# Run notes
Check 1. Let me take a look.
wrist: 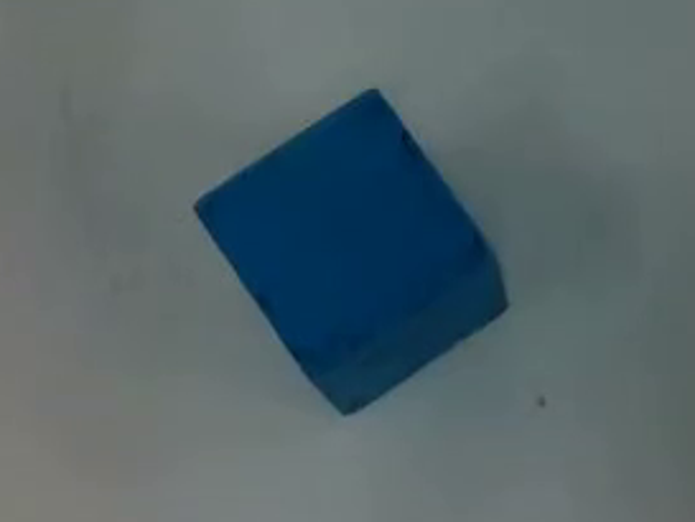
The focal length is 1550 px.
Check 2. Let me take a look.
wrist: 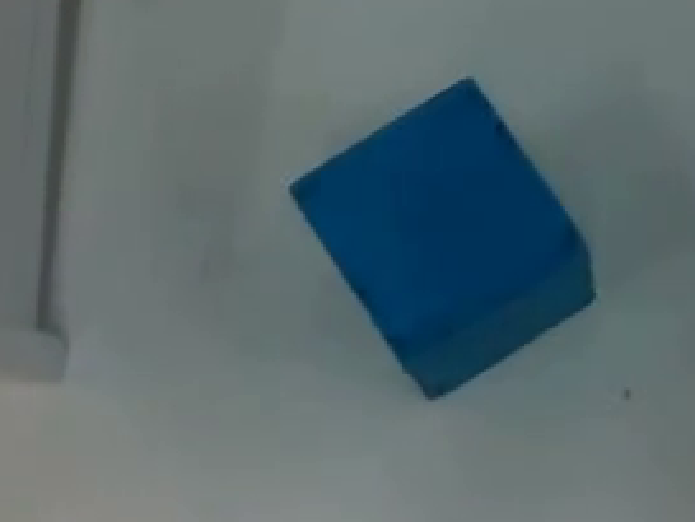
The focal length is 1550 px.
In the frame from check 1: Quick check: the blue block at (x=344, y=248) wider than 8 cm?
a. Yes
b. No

b

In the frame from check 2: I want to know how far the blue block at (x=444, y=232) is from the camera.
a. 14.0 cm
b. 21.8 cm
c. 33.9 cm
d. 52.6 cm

c

